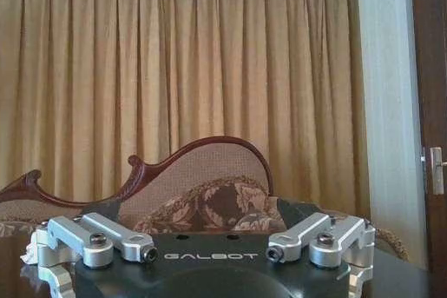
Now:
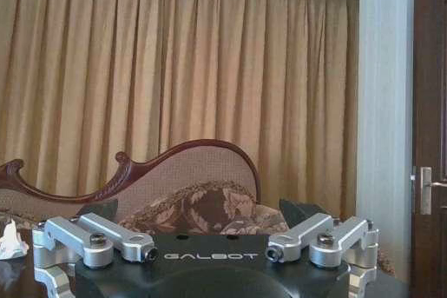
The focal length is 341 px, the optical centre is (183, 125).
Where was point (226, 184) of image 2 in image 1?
[237, 179]
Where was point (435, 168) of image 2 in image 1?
[444, 148]
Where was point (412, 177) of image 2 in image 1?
[422, 159]
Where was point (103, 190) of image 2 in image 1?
[119, 193]
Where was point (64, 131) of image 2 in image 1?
[77, 139]
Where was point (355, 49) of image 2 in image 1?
[357, 34]
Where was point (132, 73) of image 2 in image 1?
[138, 77]
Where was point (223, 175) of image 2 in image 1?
[234, 170]
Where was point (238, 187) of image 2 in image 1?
[249, 181]
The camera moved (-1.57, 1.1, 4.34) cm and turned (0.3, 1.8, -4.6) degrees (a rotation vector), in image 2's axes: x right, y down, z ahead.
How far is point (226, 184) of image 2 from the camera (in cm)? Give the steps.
In image 1: (237, 179)
Lens distortion: small
Corrected for the turn = (237, 179) rotated by (-0.3, -1.8, 4.6) degrees = (222, 184)
Parallax in x = 222 − 226 = -4 px, too small to triangulate
Depth ≈ 169.6 cm
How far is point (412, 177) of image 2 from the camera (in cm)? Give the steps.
In image 1: (422, 159)
Lens distortion: small
Corrected for the turn = (422, 159) rotated by (-0.3, -1.8, 4.6) degrees = (403, 178)
Parallax in x = 403 − 412 = -9 px, too small to triangulate
Depth ≈ 174.3 cm
